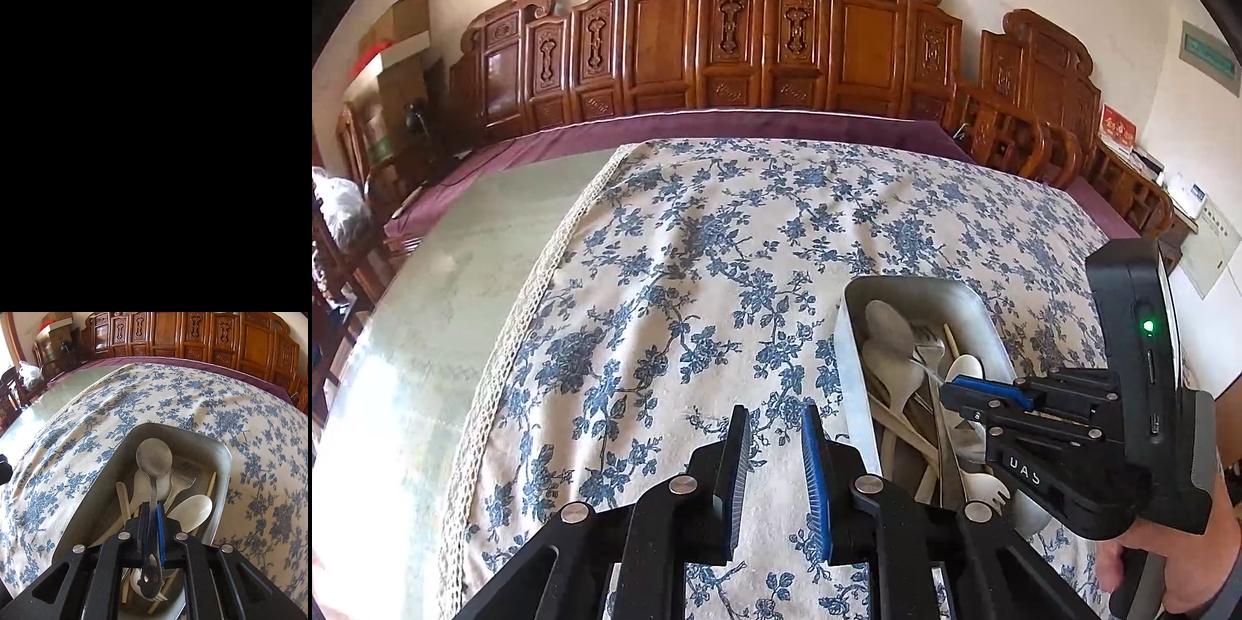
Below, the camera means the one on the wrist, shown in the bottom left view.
What's the distance to the metal spoon at (154, 460) from the camera position?

16.0 cm

For the spot at pixel (239, 387) and the spot at pixel (273, 498), which is farther from the camera?

the spot at pixel (239, 387)

Estimate the distance that separates the fork at (180, 481) and the spot at pixel (239, 387).

40.0 cm

Relative to the camera, is the fork at (180, 481) farther off than the spot at pixel (179, 356)? True or false?

false

